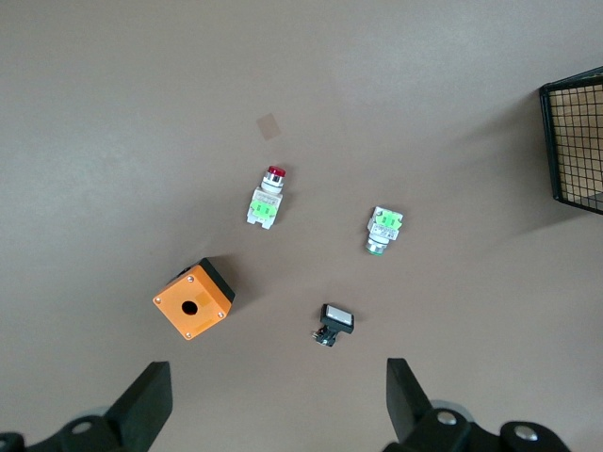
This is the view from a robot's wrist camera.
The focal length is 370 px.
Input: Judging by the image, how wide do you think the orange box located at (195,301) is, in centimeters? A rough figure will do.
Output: 9 centimeters
